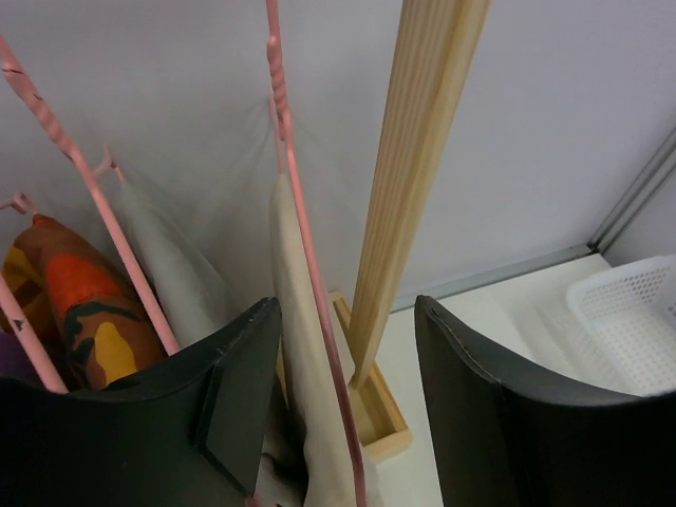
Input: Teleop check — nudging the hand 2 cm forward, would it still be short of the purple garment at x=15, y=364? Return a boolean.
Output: true
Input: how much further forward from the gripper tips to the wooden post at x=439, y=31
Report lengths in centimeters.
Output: about 12.2 cm
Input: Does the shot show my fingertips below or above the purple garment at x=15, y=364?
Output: above
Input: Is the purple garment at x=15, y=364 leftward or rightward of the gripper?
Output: left
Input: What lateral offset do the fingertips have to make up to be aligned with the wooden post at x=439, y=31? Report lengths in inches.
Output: right by 1.7 in
